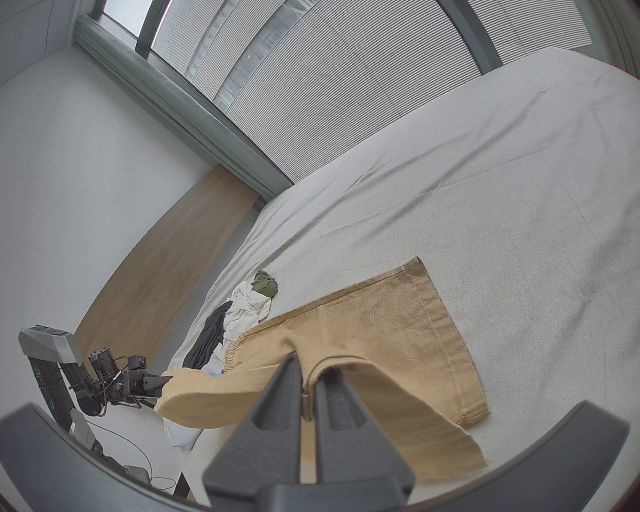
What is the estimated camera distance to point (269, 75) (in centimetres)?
83.4

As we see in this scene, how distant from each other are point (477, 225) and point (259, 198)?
142.5 cm

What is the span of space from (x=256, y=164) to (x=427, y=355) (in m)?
1.338

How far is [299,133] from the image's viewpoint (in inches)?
42.66

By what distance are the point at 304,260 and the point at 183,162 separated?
1227 mm

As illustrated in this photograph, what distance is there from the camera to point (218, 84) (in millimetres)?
904

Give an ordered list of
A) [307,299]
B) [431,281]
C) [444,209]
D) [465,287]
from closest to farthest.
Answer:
[465,287] < [431,281] < [444,209] < [307,299]

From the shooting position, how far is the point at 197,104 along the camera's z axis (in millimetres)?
910

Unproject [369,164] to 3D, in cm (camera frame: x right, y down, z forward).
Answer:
(17.9, -32.5, 67.1)

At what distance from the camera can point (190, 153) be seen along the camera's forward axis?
115.3 cm

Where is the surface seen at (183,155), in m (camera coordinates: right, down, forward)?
(-0.945, -0.697, 1.109)

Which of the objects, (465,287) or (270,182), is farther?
(270,182)

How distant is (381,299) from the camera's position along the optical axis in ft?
1.019

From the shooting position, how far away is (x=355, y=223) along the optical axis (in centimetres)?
49.3

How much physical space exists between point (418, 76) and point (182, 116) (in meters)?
1.382

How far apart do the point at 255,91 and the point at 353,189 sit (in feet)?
3.068

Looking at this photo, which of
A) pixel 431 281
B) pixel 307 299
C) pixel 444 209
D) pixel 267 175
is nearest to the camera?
pixel 431 281

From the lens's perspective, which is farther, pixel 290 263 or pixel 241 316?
pixel 290 263

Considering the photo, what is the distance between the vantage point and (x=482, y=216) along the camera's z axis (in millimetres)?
263

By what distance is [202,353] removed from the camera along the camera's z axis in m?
0.522

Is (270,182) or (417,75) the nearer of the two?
(417,75)

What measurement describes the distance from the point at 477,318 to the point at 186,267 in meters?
1.184

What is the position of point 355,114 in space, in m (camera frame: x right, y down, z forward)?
(0.200, -0.753, 0.924)
